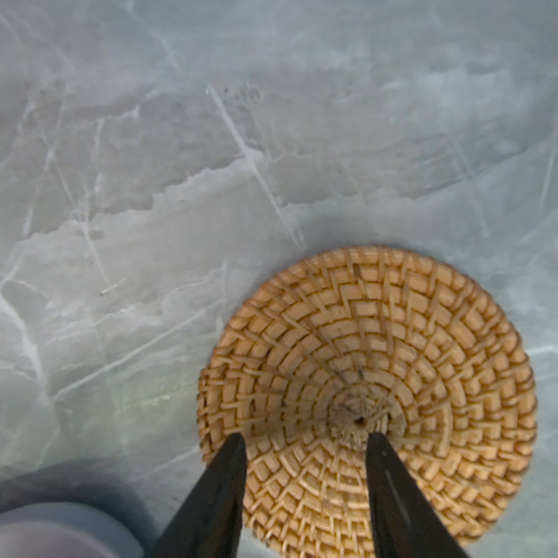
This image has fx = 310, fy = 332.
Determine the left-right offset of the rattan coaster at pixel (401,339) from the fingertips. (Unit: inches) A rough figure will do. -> 1 inch right.
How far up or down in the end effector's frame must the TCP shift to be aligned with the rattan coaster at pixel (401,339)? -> It's 1.0 inches up in the gripper's frame.
